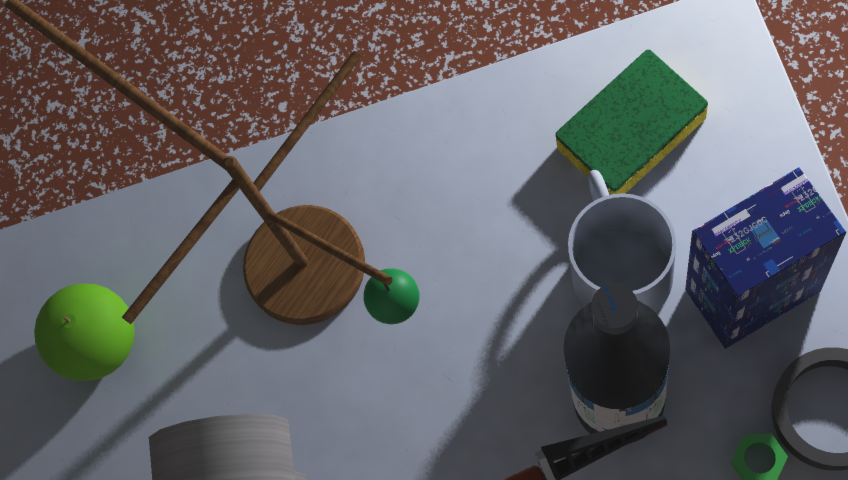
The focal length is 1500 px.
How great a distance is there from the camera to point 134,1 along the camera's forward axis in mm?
2466

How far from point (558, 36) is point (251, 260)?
1141mm

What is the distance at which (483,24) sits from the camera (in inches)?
93.27

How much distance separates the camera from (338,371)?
129.1 centimetres

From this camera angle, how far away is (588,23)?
234.6 cm

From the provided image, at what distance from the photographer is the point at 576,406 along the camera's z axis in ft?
3.914

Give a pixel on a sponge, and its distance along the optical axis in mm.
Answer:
(632,123), 1287 mm

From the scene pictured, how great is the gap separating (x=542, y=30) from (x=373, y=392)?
1188 mm

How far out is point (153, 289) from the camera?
42.49 inches

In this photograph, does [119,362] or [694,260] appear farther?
[119,362]

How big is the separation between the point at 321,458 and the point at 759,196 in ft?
1.408

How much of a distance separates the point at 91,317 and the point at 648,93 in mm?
511

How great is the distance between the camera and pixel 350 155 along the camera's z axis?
135.0cm

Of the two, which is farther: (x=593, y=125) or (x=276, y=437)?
(x=593, y=125)

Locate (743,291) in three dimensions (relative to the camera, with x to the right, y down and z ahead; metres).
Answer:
(0.234, 0.038, 1.098)

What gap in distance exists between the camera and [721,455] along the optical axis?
1.226 m

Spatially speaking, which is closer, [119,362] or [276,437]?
[276,437]

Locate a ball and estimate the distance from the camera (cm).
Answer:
(392, 299), 112.0 cm

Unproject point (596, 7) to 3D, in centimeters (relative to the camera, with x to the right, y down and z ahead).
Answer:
(27.1, -36.5, 235.2)
